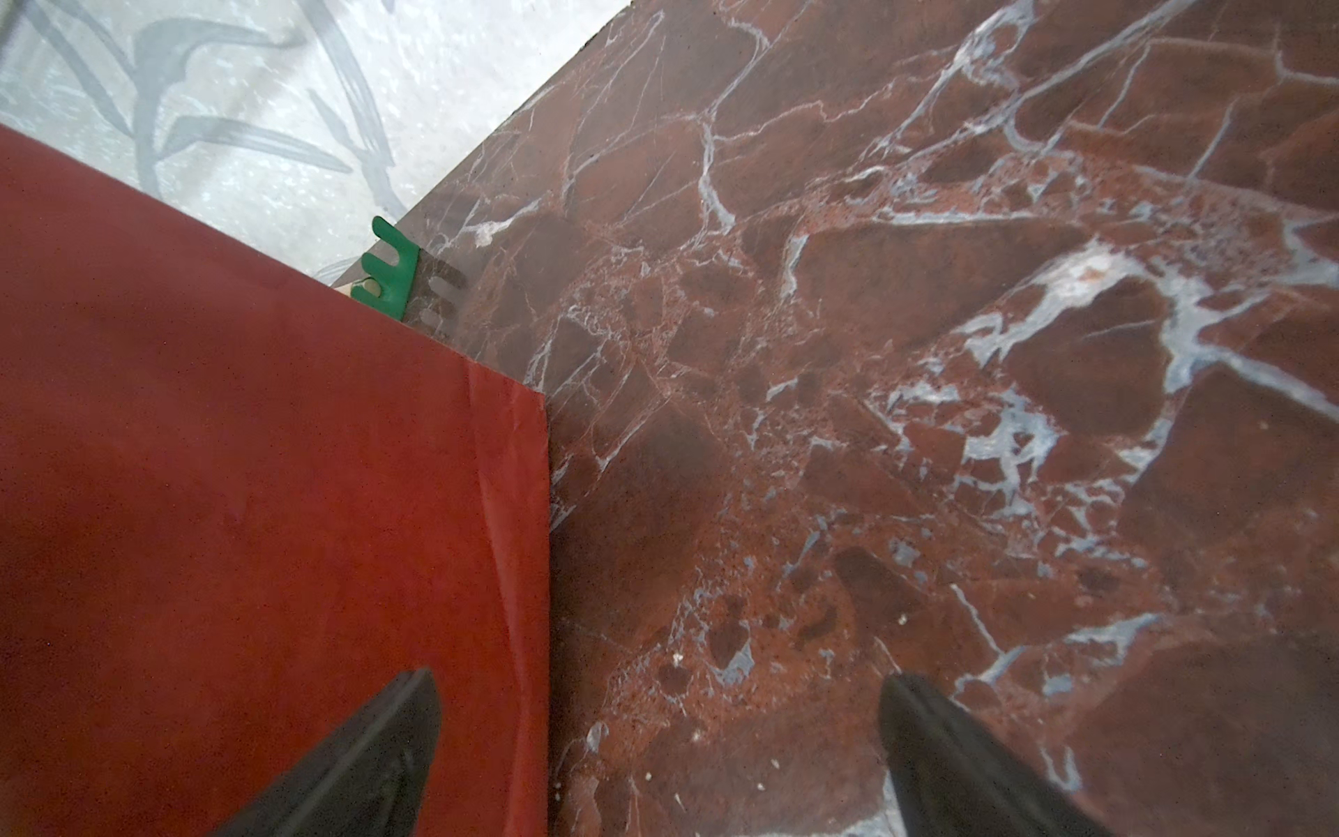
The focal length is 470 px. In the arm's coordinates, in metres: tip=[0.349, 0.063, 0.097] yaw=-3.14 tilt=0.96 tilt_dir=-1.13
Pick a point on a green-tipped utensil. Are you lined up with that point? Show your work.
Green-tipped utensil: pixel (390, 274)
Spot straight below the gripper: (789, 660)
Gap right in the image ~ -0.295 m
Gap up in the image ~ 0.252 m
Image right, in the arm's axes = (cos(yaw), sin(yaw)) = (cos(-3.14), sin(-3.14)) = (-1.000, -0.002)
Image up, in the arm's axes = (-sin(yaw), cos(yaw)) = (0.002, -1.000)
Move = gap right * image right + gap up * image up = -0.295 * (-1.000, -0.002) + 0.252 * (0.002, -1.000) = (0.296, -0.251) m
New position = tip + move = (0.349, 0.063) + (0.296, -0.251) = (0.645, -0.188) m
Length of the move = sqrt(0.296**2 + (-0.251)**2) = 0.388 m
Lined up (within 0.02 m)? 0.388 >= 0.02, so no
